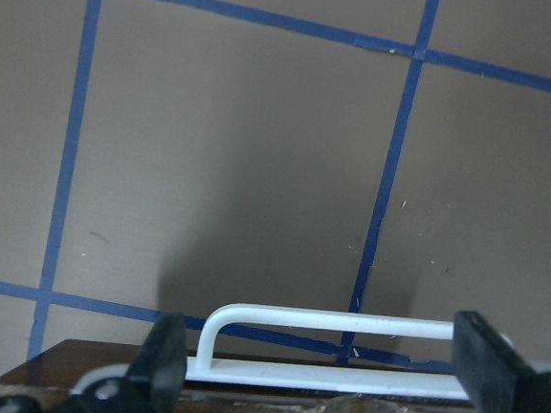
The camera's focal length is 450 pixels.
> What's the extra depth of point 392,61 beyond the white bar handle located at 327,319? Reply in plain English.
Subtracting the depth of the white bar handle located at 327,319 from that of point 392,61 gives 11.7 centimeters.
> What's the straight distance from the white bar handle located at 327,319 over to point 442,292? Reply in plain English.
The white bar handle located at 327,319 and point 442,292 are 17.4 centimeters apart.
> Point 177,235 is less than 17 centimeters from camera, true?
no
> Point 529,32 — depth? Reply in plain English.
The z-distance from the camera to point 529,32 is 33.8 centimeters.
